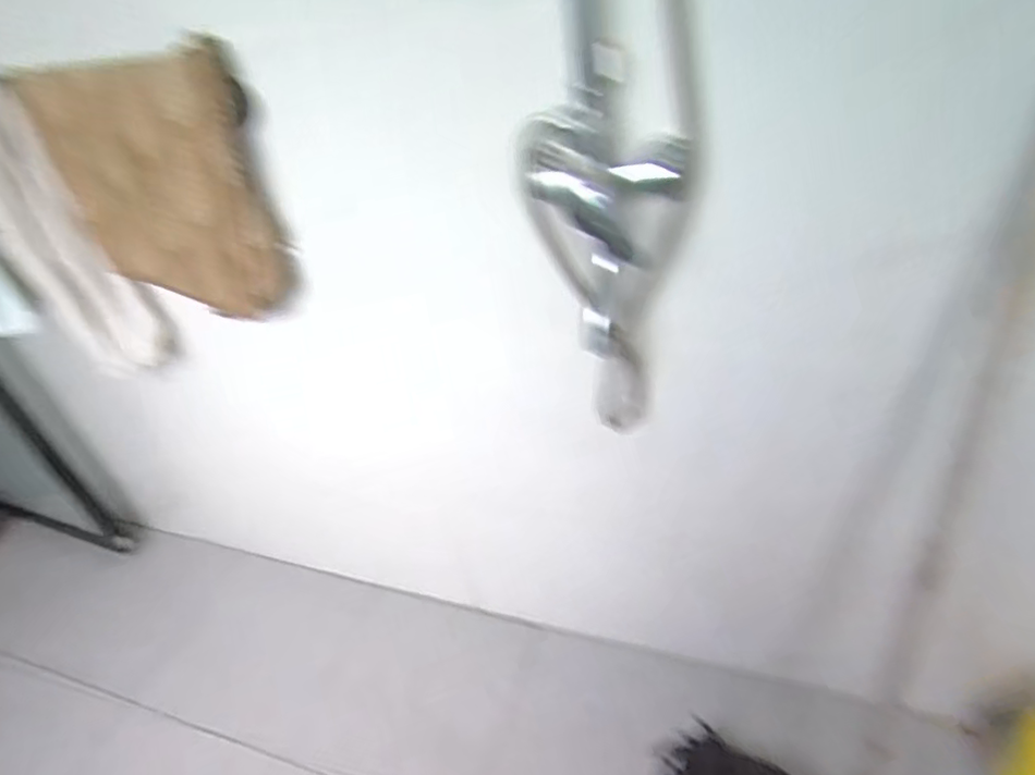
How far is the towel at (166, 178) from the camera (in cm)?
90.7
